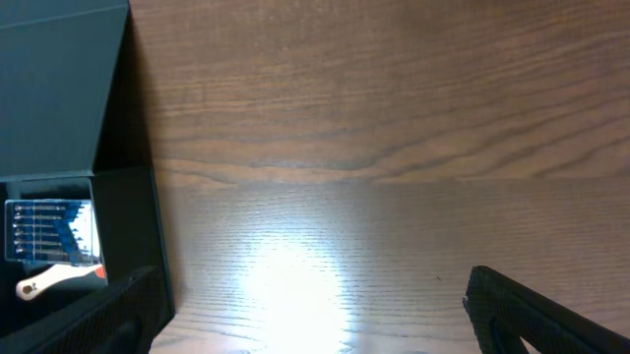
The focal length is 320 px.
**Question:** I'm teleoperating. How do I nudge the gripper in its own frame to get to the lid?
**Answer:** 26.6 centimetres to the left, 6.9 centimetres up and 29.0 centimetres forward in the gripper frame.

